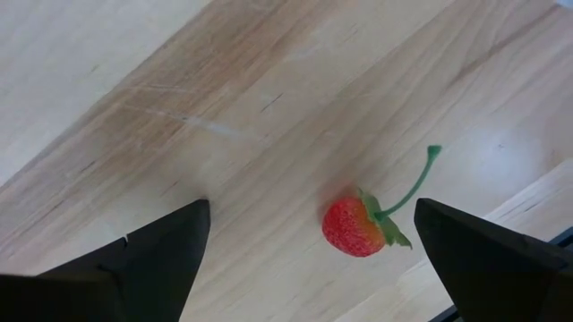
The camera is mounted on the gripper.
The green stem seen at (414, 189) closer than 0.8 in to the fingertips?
no
